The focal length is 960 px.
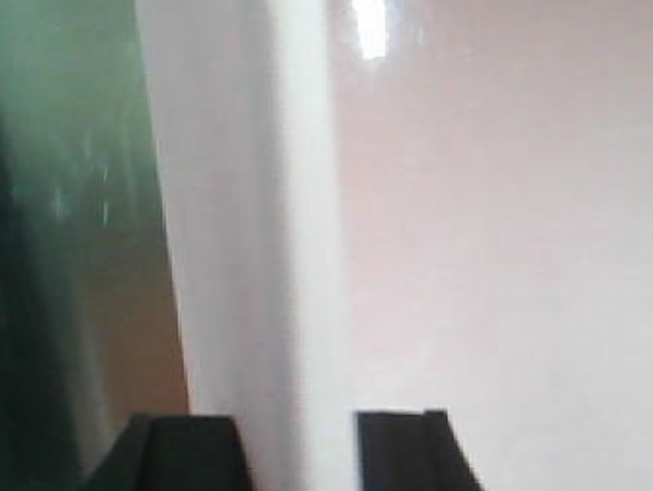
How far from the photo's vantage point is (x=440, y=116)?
0.642ft

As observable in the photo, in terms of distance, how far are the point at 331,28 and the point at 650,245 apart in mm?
81

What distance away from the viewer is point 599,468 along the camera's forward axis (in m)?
0.199

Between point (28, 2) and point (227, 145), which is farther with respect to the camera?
point (28, 2)

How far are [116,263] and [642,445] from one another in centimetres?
15.6

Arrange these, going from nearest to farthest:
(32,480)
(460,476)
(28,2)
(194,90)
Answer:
(460,476)
(194,90)
(32,480)
(28,2)

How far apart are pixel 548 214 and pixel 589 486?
56 millimetres

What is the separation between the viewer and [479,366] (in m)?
0.193

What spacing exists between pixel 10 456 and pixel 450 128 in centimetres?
15.3

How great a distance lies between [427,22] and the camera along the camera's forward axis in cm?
19.6

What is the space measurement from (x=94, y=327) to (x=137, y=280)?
0.019 meters

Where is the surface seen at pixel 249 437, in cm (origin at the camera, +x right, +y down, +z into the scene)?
(-0.8, 2.0, 10.2)

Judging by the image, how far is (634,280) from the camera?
204 millimetres

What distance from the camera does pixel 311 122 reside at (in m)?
0.082

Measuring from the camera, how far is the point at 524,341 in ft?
0.642

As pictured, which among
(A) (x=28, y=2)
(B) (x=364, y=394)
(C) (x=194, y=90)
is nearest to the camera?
(C) (x=194, y=90)

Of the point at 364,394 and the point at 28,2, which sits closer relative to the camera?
the point at 364,394

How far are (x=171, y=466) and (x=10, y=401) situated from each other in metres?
0.183

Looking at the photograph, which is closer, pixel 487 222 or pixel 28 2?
pixel 487 222

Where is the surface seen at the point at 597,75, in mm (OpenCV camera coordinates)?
(57, -36, 205)

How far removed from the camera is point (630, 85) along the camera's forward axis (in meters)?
0.208

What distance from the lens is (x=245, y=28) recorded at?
91mm

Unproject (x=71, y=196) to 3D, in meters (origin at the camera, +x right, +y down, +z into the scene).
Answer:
(-0.077, -0.015, 0.288)
